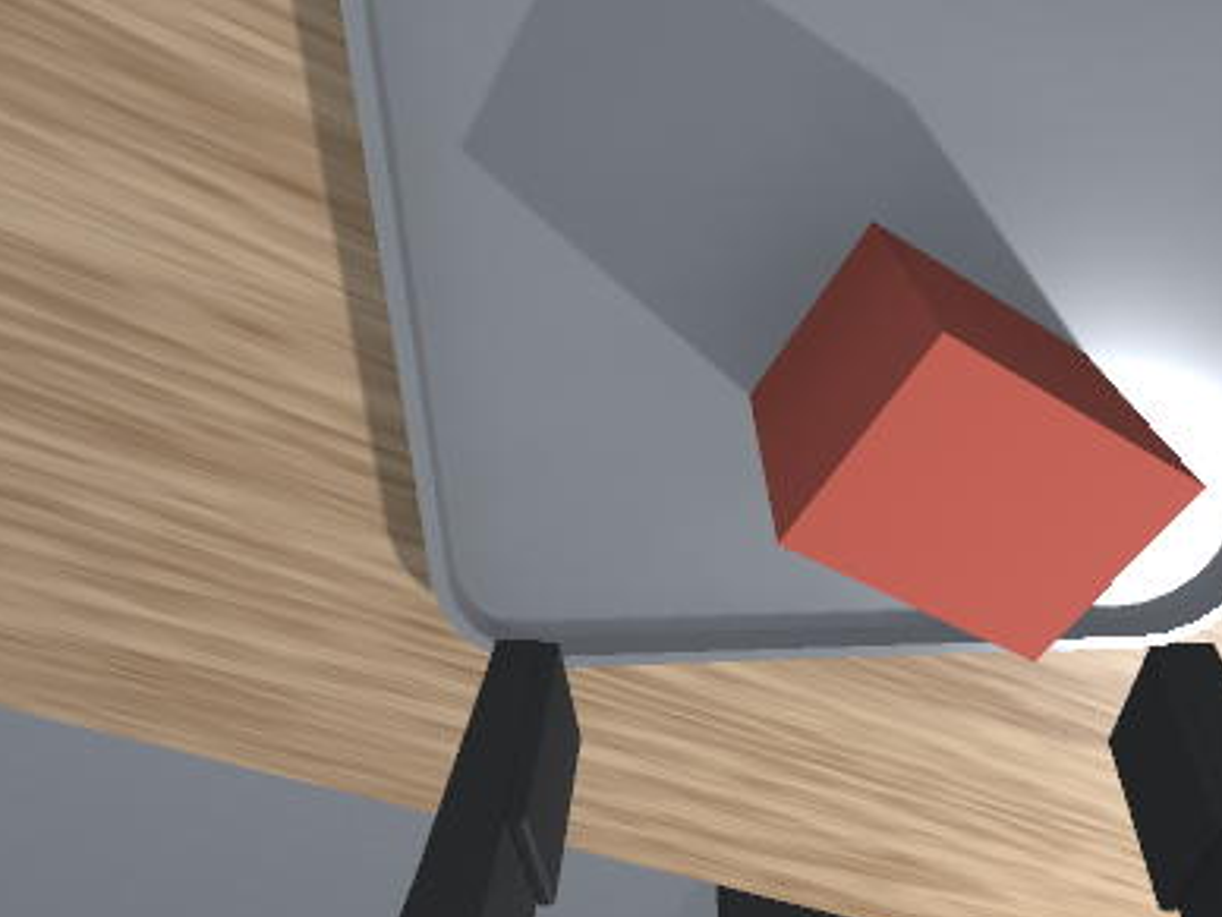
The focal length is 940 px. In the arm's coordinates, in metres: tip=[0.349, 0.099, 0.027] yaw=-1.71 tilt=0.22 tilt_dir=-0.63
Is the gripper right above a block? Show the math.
Block: pixel (959, 452)
Where the gripper would land: (756, 317)
Error right in the picture ≈ 0.030 m
Error up in the picture ≈ -0.002 m
Picture right, in the arm's axes = (cos(yaw), sin(yaw)) = (cos(-1.71), sin(-1.71)) = (-0.139, -0.990)
Picture up, in the arm's axes = (-sin(yaw), cos(yaw)) = (0.990, -0.139)
Move = error right · picture right + error up · picture up = 0.030 · (-0.139, -0.990) + (-0.002) · (0.990, -0.139) = (-0.006, -0.029) m
New position = tip + move = (0.349, 0.099) + (-0.006, -0.029) = (0.343, 0.070) m
Distance to move = √((-0.006)² + (-0.029)²) = 0.030 m
Lined up (within 0.02 m)? 0.030 ≥ 0.02, so no
